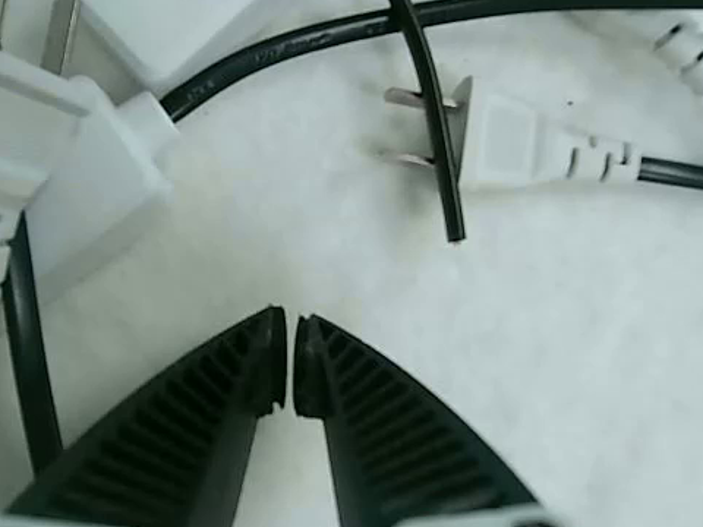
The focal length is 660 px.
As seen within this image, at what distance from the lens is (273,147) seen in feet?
0.444

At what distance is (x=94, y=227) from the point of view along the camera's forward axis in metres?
0.111

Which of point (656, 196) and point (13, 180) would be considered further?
point (656, 196)

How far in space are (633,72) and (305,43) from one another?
0.072m

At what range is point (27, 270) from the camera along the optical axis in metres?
0.103

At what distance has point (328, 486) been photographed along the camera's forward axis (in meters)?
0.130

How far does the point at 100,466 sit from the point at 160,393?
16mm

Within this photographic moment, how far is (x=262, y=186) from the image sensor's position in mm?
134

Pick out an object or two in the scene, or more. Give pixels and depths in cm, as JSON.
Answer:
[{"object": "plug", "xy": [511, 141], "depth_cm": 12.9}]

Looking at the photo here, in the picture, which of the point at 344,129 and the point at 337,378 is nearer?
the point at 337,378

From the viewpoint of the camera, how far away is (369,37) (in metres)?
0.131

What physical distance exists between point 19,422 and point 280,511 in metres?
0.053

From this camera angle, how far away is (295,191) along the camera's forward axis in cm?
13.5

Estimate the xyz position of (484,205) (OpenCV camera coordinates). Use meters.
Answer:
(0.028, -0.012, 0.138)

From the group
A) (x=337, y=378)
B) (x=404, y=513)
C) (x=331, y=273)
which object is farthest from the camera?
(x=331, y=273)

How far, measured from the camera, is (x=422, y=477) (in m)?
0.088

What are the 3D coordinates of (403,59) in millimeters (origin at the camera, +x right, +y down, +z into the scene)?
(11, -43, 140)
